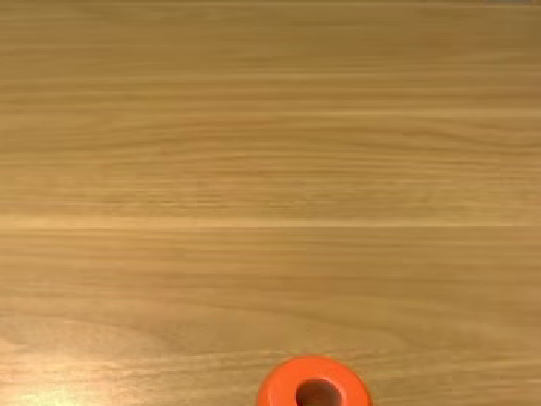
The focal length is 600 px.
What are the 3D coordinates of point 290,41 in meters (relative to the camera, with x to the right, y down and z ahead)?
(0.014, -0.126, 0.478)

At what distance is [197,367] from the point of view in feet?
0.787

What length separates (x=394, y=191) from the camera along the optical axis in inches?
13.46

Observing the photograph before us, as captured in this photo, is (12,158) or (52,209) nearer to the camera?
(52,209)

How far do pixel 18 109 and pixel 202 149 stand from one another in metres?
0.127

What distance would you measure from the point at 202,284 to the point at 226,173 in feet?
0.283

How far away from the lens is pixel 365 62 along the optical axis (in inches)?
18.06

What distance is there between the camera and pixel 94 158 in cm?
34.5

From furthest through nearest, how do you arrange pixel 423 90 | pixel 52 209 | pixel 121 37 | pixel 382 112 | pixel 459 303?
1. pixel 121 37
2. pixel 423 90
3. pixel 382 112
4. pixel 52 209
5. pixel 459 303

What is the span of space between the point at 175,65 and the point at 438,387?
0.294 m

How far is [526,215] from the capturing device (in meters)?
0.334

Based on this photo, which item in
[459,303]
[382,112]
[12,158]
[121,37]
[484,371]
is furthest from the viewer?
[121,37]

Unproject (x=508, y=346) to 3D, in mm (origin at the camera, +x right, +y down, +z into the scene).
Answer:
(103, 63, 264)

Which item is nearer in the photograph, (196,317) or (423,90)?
(196,317)

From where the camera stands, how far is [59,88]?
0.401 meters

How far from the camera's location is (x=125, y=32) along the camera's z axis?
472mm

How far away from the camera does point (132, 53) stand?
0.446 metres

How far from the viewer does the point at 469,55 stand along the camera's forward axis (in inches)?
18.92

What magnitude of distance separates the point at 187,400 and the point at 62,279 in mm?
88

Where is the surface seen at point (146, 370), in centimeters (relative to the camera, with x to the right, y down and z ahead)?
(-5.1, 6.9, 23.7)

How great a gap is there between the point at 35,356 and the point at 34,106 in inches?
7.96

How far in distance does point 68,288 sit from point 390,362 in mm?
147

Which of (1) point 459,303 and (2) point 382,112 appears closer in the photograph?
(1) point 459,303
